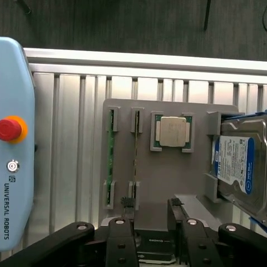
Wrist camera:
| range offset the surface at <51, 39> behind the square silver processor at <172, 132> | 0.87 m |
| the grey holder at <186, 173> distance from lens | 0.33 m |
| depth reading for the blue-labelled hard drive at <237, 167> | 0.25 m |
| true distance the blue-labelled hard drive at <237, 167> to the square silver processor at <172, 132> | 0.10 m |
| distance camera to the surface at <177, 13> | 1.19 m |
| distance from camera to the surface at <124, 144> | 0.33 m |
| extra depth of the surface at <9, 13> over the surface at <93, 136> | 0.85 m |
